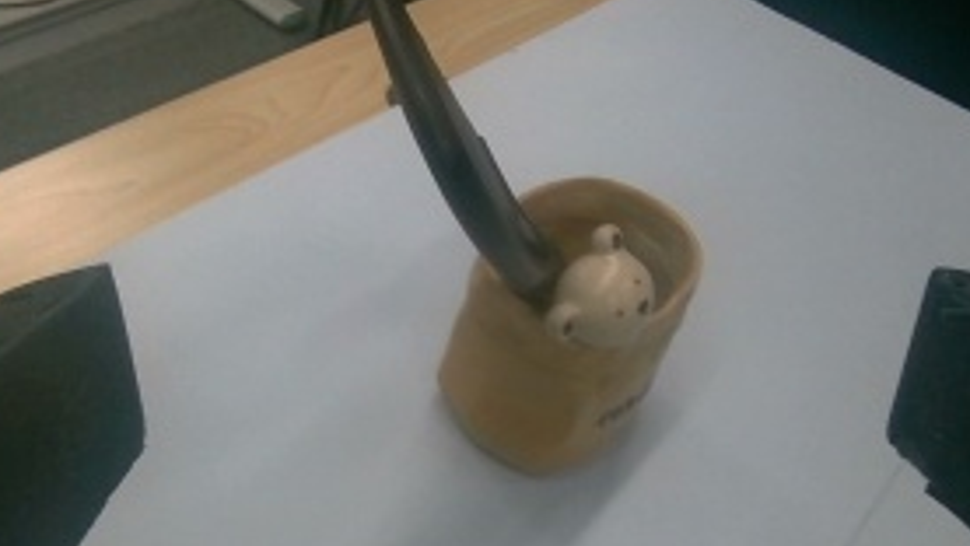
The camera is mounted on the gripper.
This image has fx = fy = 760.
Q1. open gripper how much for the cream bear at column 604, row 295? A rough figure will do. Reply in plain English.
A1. Edge to edge, the cream bear at column 604, row 295 spans 1in.

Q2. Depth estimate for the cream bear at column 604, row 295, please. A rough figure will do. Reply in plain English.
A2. The camera sees the cream bear at column 604, row 295 at a depth of 8in.

